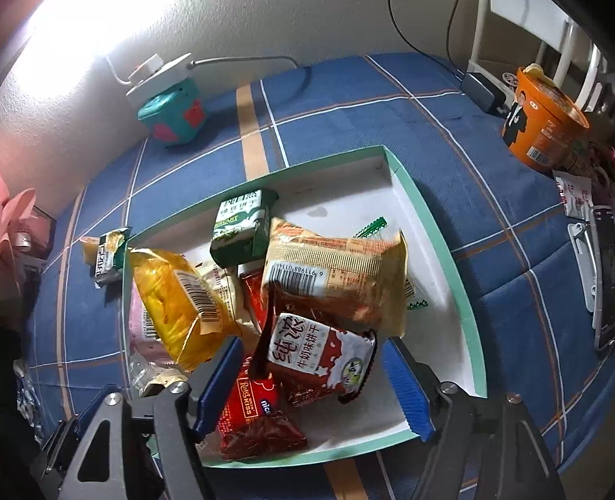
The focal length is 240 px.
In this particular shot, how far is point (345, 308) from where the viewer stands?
139mm

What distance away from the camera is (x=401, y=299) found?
0.138m

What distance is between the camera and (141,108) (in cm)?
25.4

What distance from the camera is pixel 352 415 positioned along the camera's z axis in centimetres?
15.1

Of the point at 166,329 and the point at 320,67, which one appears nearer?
the point at 166,329

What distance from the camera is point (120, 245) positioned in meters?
0.235

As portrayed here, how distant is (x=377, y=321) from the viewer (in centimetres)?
13.6

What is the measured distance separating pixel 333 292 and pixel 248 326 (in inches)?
3.20

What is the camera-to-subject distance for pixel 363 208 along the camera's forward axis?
0.215 m

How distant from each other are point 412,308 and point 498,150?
246 millimetres

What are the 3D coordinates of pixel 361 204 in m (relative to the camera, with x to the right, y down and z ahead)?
(0.049, -0.042, 0.217)

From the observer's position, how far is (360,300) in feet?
0.445

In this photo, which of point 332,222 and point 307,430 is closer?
point 307,430

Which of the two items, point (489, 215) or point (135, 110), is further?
point (135, 110)

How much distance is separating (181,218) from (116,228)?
6.51 inches

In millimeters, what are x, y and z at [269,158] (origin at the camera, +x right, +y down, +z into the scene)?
(-43, -104, 260)

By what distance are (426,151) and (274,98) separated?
0.230 meters

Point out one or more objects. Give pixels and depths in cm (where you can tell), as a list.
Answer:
- red-and-white biscuit pack (318, 355): 13.7 cm
- orange cup (544, 126)
